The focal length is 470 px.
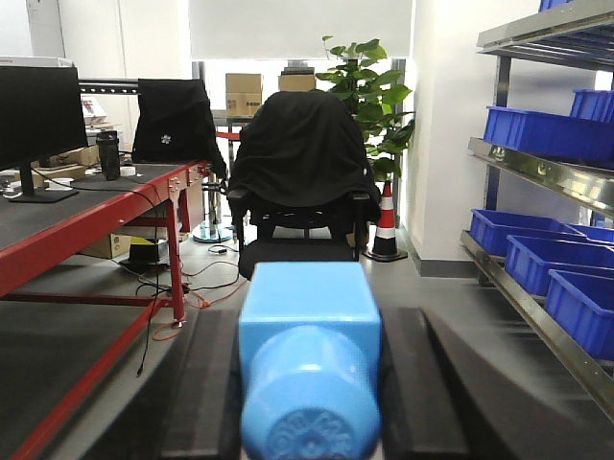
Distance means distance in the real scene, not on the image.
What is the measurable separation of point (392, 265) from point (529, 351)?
3.672 ft

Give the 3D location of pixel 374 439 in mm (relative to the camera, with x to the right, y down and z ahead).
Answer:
(13, 40, 85)

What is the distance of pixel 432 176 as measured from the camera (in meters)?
2.949

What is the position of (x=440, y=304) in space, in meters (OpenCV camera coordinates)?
(0.775, 0.515, 2.702)

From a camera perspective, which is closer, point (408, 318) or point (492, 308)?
point (408, 318)

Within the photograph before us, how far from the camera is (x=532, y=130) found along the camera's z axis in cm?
201.7

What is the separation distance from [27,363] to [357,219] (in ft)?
5.241

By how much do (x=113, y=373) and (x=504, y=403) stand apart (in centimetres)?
225.1

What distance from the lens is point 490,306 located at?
267.2 centimetres

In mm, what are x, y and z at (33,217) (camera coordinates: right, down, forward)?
(-789, 8, 1386)

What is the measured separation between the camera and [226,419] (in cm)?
7.9

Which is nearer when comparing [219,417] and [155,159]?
[219,417]

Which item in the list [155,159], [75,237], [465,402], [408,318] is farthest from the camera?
[155,159]

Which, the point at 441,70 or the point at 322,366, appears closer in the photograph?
the point at 322,366

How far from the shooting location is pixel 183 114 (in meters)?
2.473

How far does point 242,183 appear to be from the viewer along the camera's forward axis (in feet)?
6.999

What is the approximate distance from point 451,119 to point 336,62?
1.162m

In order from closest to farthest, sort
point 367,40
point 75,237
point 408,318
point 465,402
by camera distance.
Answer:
point 465,402
point 408,318
point 75,237
point 367,40

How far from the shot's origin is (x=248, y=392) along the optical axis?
8.6 centimetres

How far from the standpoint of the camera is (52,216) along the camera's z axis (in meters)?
1.395

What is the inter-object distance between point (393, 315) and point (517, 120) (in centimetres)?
223.2

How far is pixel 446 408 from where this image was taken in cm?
7.9

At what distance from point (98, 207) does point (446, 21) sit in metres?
2.238
